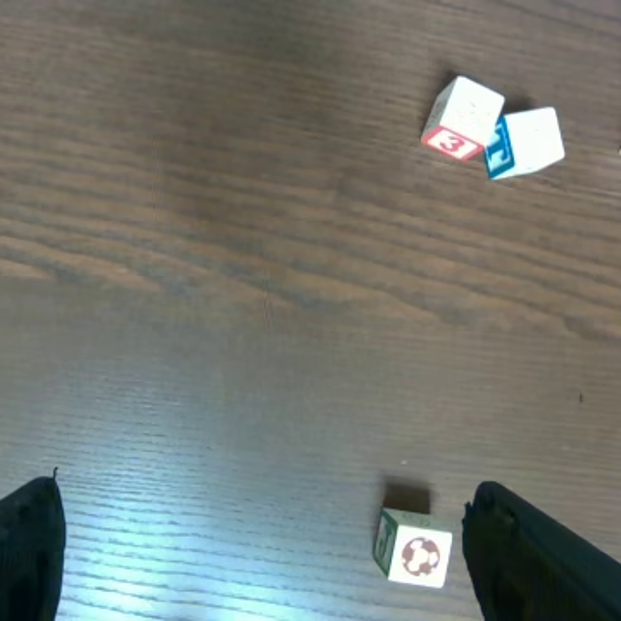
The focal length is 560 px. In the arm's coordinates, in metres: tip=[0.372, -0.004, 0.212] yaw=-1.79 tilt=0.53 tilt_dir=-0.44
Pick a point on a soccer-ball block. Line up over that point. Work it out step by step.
Soccer-ball block: pixel (413, 542)
Going straight down, the gripper lands at: (212, 395)
Offset right in the image ≈ 0.102 m
Offset up in the image ≈ -0.073 m
Image right, in the arm's axes = (cos(yaw), sin(yaw)) = (cos(-1.79), sin(-1.79)) = (-0.217, -0.976)
Image up, in the arm's axes = (-sin(yaw), cos(yaw)) = (0.976, -0.217)
Move = offset right * image right + offset up * image up = 0.102 * (-0.217, -0.976) + (-0.073) * (0.976, -0.217) = (-0.093, -0.084) m
Target = tip + move = (0.372, -0.004) + (-0.093, -0.084) = (0.279, -0.088) m
Distance to move = sqrt((-0.093)^2 + (-0.084)^2) = 0.125 m
Lined up to begin with (within 0.02 m)? 0.125 >= 0.02, so no
